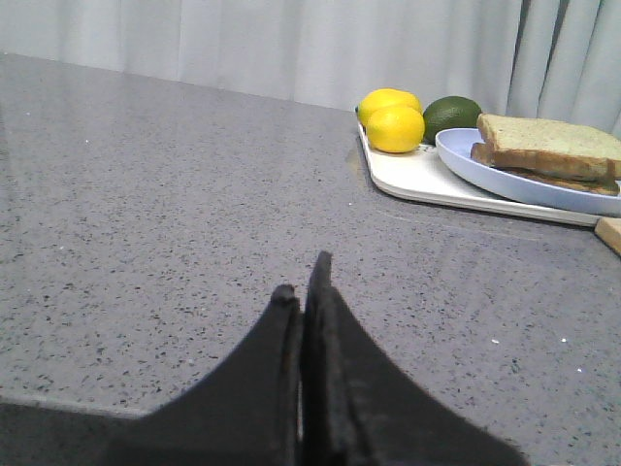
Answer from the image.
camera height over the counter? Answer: It's 15.6 cm up.
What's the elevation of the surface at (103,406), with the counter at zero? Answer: It's 0.0 cm up.
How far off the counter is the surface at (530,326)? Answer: Its height is 0.0 cm.
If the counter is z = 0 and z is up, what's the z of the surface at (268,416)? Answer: It's 10.5 cm up.
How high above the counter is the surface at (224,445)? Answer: Its height is 10.7 cm.
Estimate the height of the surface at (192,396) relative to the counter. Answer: Its height is 10.1 cm.
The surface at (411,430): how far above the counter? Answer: It's 10.7 cm up.
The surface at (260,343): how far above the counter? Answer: It's 9.5 cm up.
